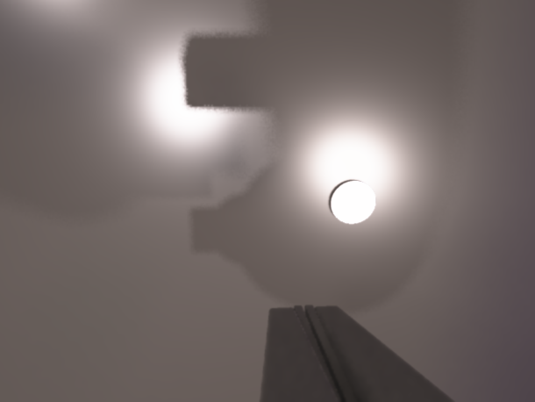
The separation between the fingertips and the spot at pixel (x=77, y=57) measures 13 cm.
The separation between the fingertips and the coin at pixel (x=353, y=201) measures 9 cm.
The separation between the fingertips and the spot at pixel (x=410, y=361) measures 14 cm.
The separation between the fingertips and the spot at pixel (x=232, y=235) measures 8 cm.
